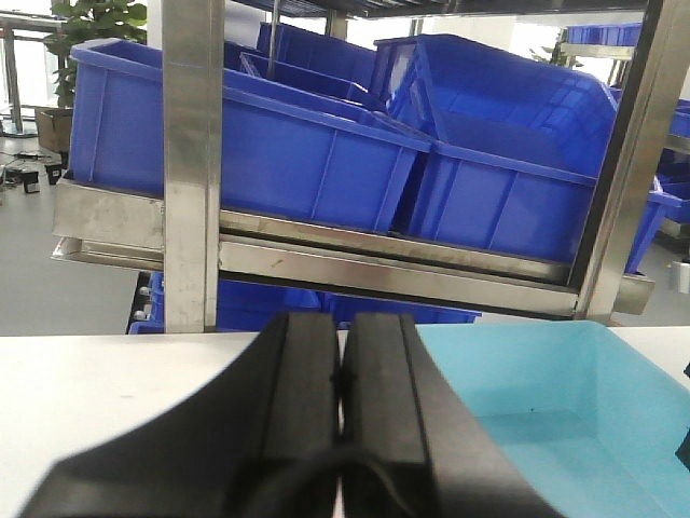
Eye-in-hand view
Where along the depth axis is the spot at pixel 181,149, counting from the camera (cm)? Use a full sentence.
The depth at the spot at pixel 181,149 is 59.1 cm.

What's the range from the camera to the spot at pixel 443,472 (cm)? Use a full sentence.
From where the picture was taken, the spot at pixel 443,472 is about 6.5 cm away.

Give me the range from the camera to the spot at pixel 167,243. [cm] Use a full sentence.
The range from the camera to the spot at pixel 167,243 is 62.4 cm.

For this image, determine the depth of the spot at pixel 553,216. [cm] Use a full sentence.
The spot at pixel 553,216 has a depth from the camera of 83.3 cm.

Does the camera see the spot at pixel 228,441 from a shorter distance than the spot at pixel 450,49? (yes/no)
yes

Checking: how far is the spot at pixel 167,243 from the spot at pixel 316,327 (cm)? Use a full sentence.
As the crow flies, the spot at pixel 167,243 to the spot at pixel 316,327 is 55.6 cm.

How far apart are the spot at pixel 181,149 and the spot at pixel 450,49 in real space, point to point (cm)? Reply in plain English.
Straight-line distance, the spot at pixel 181,149 to the spot at pixel 450,49: 63.1 cm.

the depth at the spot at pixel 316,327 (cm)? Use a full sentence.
From the viewpoint of this photo, the spot at pixel 316,327 is 10.1 cm away.

